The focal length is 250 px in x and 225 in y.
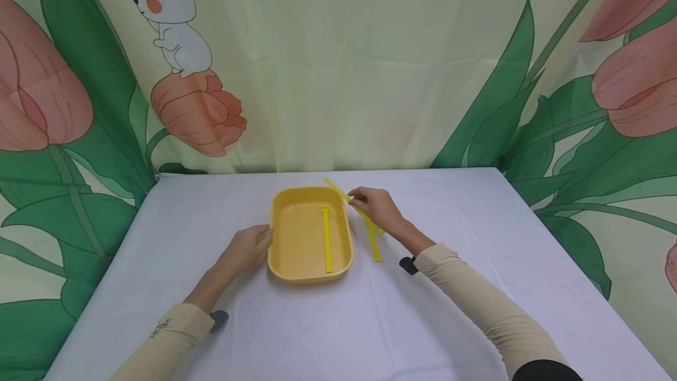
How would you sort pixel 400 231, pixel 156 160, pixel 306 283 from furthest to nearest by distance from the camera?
pixel 156 160 → pixel 306 283 → pixel 400 231

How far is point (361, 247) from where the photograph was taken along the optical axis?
563mm

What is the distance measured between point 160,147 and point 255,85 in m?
0.346

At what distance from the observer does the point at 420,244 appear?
0.433 metres

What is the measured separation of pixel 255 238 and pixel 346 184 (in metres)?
0.342

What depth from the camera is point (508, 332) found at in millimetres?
305

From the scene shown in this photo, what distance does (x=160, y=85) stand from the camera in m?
0.495

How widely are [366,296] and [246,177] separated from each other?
1.538 ft

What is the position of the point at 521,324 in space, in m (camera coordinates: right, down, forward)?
(0.229, 0.182, 0.304)

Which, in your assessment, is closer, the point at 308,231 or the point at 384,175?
the point at 308,231

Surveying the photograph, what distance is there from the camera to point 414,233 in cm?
44.8

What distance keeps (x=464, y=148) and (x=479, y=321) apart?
1.776ft

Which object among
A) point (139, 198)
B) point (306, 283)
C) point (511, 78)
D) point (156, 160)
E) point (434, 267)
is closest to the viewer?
point (434, 267)

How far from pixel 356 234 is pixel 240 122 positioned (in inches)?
16.84

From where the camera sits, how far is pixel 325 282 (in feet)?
1.664

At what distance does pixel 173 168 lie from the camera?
28.66 inches

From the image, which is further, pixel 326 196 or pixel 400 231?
pixel 326 196

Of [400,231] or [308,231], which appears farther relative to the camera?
[308,231]

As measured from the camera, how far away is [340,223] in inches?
23.23

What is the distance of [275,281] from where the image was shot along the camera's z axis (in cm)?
49.9

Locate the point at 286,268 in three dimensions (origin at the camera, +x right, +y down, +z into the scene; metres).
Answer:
(-0.102, 0.179, 0.513)

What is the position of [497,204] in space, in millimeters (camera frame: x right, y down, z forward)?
(433, 41, 658)

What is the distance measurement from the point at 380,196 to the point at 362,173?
35.0 centimetres
